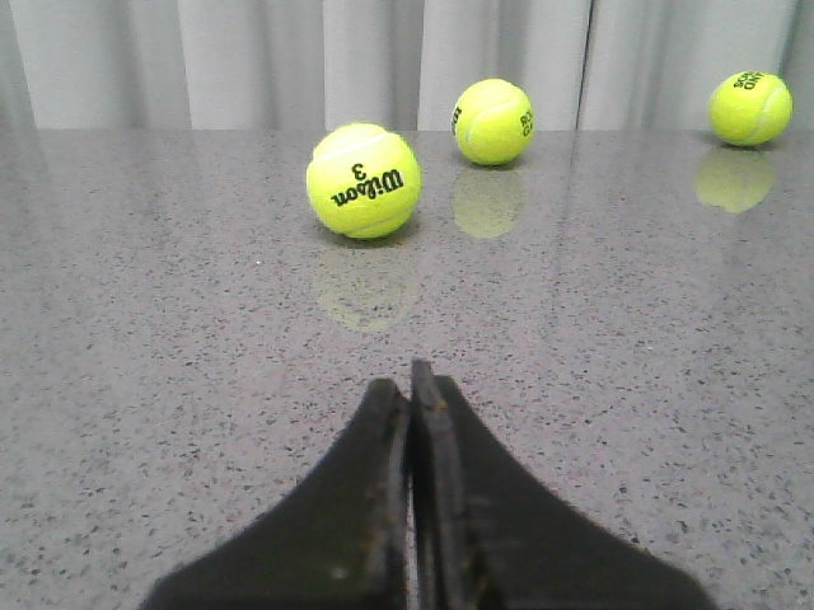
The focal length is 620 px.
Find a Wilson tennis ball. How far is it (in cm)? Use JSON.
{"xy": [363, 177], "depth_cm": 36.0}
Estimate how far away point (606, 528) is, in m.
0.190
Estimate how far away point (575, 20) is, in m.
0.608
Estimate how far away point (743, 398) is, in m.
0.248
